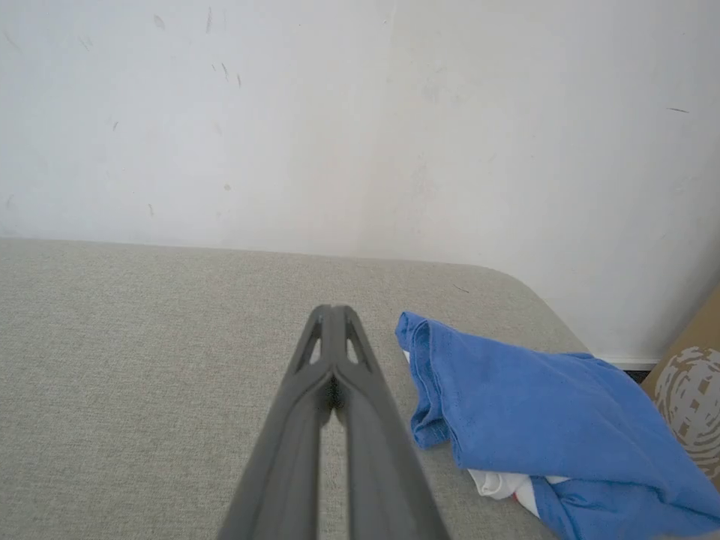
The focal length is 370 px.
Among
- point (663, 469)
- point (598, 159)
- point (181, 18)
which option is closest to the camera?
point (663, 469)

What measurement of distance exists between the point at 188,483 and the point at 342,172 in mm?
460

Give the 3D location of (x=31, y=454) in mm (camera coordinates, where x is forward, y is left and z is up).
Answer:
(206, 199, -112)

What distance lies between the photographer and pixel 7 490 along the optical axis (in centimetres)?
18.8

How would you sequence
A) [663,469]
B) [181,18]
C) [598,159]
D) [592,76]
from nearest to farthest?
[663,469] → [181,18] → [592,76] → [598,159]

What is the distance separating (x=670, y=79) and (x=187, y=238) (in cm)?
77.4

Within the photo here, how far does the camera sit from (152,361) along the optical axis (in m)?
0.280

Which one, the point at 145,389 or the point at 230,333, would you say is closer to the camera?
the point at 145,389

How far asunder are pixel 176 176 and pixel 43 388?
38.8 centimetres

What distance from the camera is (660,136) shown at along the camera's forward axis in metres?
0.587

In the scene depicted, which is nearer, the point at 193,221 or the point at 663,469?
the point at 663,469

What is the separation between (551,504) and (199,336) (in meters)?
0.282

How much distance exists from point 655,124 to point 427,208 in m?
0.363

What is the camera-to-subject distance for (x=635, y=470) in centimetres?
23.8

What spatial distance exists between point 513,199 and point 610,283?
0.294m

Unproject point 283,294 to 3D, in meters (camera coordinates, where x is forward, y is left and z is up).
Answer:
(0.389, 0.082, -0.026)

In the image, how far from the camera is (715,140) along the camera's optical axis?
0.598 meters

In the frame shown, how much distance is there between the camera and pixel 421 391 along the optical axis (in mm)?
269

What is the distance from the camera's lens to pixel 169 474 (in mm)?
213

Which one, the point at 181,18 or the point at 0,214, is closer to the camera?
the point at 181,18

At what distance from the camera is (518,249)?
67.9cm

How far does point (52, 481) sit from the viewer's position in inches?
7.75

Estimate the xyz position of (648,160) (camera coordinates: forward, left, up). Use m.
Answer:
(0.607, -0.459, 0.174)
